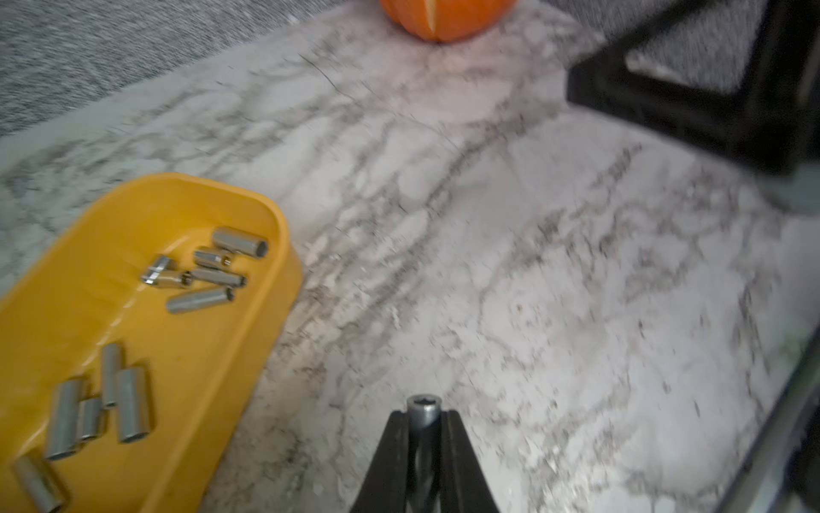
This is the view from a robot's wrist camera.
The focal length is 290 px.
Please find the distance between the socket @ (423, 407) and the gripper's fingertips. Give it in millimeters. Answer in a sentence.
From the fingertips, the distance to the socket @ (423, 407) comes to 16 millimeters.
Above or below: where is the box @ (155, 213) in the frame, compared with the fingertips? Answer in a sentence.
In the frame, the box @ (155, 213) is above the fingertips.
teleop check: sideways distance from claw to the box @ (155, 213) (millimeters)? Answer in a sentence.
The lateral move that lines the hand up with the box @ (155, 213) is 223 millimeters to the left.
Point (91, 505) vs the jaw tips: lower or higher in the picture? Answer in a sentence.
Point (91, 505) is lower in the picture.
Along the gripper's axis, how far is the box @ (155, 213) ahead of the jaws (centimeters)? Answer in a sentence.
The approach depth from the fingertips to the box @ (155, 213) is about 17.1 centimeters.
